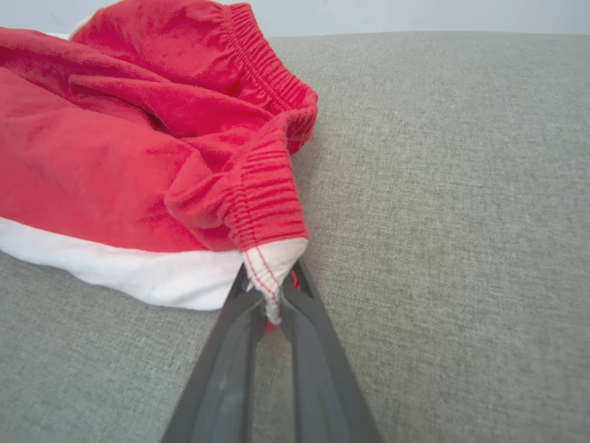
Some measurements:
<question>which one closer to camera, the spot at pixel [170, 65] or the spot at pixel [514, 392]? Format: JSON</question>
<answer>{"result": "spot at pixel [514, 392]"}</answer>
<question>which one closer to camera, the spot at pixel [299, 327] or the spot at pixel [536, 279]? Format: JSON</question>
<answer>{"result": "spot at pixel [299, 327]"}</answer>
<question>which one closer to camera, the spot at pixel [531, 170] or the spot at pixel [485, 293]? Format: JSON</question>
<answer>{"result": "spot at pixel [485, 293]"}</answer>
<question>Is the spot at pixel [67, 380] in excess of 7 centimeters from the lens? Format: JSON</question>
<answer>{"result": true}</answer>
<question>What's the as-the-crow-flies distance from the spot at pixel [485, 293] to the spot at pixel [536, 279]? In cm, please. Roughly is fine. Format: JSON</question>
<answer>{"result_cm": 2}</answer>
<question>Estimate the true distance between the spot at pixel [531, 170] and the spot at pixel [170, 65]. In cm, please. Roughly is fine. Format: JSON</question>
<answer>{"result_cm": 19}</answer>
